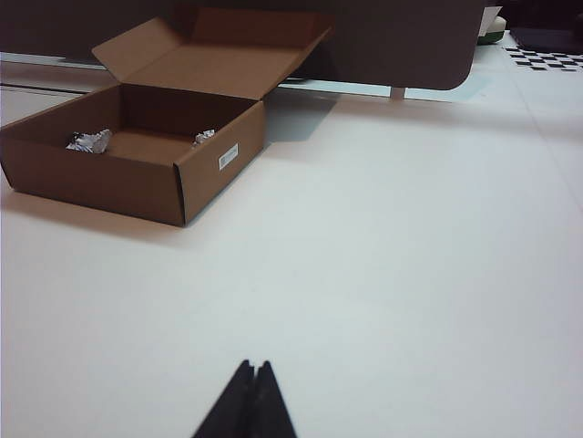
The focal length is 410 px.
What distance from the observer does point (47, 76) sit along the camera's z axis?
2.487ft

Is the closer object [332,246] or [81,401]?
[81,401]

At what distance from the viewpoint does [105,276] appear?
320 millimetres

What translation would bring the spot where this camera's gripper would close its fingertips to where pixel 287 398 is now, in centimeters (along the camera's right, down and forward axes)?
(0.4, 6.6, 14.1)

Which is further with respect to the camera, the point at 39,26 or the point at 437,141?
the point at 39,26

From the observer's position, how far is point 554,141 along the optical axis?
545 mm

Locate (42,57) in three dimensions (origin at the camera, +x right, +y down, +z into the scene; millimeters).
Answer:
(-529, -332, 863)

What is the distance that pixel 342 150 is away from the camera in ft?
1.698

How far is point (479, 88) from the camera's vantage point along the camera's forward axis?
2.407 feet

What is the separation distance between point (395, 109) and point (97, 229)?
18.23 inches

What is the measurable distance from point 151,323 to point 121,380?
0.044 metres

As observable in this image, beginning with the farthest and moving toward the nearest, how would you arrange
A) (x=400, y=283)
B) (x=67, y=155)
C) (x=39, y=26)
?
1. (x=39, y=26)
2. (x=67, y=155)
3. (x=400, y=283)

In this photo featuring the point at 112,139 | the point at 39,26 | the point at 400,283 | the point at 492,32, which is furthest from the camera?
the point at 492,32

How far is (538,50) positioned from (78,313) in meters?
1.109

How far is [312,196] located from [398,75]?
1.120ft

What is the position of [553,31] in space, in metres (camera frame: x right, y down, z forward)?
(0.705, -0.511, 1.137)

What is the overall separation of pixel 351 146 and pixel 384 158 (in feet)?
0.162

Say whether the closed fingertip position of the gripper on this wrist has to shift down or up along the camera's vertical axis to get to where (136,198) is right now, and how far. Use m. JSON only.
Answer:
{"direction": "up", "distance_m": 0.054}

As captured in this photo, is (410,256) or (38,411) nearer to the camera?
(38,411)

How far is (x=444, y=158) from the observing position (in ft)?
1.646

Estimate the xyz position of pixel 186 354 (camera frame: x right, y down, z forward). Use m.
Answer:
(-0.069, 0.086, 0.261)

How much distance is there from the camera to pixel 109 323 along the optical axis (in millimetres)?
281

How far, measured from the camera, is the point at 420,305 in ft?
0.983

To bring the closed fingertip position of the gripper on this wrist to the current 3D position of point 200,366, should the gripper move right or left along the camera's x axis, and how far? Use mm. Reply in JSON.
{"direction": "left", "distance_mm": 50}

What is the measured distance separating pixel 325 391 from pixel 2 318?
22.3cm

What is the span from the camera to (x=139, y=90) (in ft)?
1.746

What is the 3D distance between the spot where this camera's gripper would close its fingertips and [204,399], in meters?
0.161
